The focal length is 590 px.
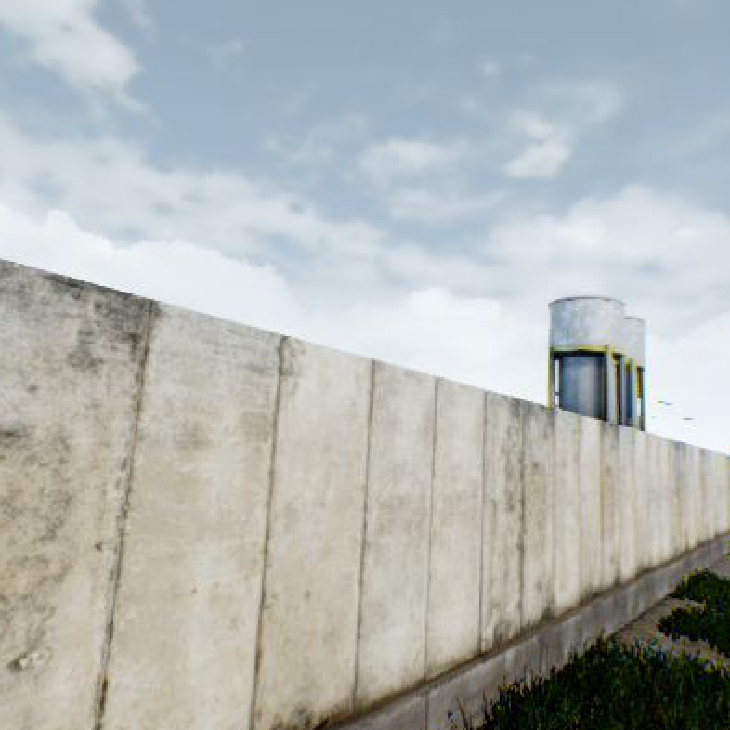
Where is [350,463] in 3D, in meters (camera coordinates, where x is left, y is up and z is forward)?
(0.16, -0.82, 5.10)

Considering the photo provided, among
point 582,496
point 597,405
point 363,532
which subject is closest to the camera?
point 363,532

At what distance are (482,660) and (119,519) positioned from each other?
5.18 metres

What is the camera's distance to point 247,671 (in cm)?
408

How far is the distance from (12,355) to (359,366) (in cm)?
301

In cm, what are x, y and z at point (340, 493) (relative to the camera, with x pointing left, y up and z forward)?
(23, -105, 498)

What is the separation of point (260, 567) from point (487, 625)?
4.02 meters

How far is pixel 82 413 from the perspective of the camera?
10.0ft

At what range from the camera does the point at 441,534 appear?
21.0 feet

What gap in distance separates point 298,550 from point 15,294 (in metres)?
2.77

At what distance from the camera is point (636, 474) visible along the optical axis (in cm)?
1356

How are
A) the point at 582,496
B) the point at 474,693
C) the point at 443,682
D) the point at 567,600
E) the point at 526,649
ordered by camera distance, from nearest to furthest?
the point at 443,682 < the point at 474,693 < the point at 526,649 < the point at 567,600 < the point at 582,496

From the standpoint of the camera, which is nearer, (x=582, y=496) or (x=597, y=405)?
(x=582, y=496)

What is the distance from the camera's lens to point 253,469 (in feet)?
13.6

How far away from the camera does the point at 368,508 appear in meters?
5.32

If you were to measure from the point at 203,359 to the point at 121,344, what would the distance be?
2.03ft

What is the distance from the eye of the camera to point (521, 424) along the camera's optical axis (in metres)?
8.32

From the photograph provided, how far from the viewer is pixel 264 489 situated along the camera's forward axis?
13.9 ft

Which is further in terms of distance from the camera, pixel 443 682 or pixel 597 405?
pixel 597 405

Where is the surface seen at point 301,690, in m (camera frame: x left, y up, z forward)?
(0.50, -2.40, 4.54)

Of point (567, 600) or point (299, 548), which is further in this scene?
point (567, 600)

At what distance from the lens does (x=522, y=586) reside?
8.18m

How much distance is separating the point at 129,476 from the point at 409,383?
10.5 feet
